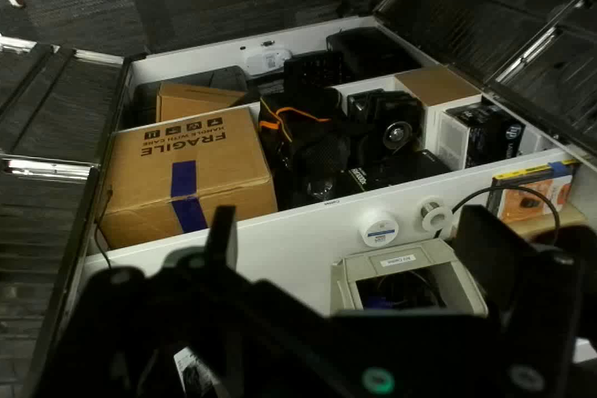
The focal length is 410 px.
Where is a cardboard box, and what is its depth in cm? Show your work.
Location: (184, 100)
Opposite edges: (157, 102), (234, 102)
Size in the image = 234 - 157 = 77 px
Actual size ~ 19.7 cm
Distance from the camera = focal length * actual size / size in the image = 410 * 19.7 / 77 = 104.9 cm
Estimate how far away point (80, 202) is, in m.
0.701
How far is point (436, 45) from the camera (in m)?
1.026
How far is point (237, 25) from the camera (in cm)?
141.0
